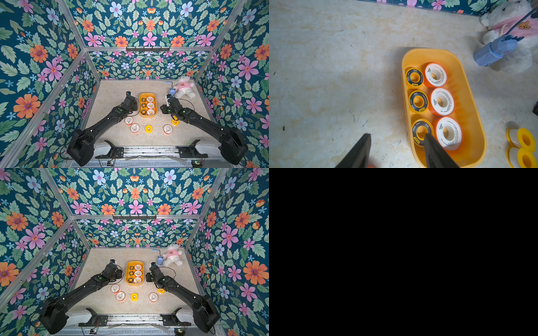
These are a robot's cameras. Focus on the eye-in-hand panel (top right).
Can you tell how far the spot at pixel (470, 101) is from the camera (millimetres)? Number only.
217
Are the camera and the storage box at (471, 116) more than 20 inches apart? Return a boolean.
False
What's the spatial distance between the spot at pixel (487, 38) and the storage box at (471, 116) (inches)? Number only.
13.3
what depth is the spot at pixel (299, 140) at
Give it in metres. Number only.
0.191
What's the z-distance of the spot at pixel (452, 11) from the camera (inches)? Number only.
17.8
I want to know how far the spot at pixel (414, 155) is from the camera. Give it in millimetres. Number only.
160
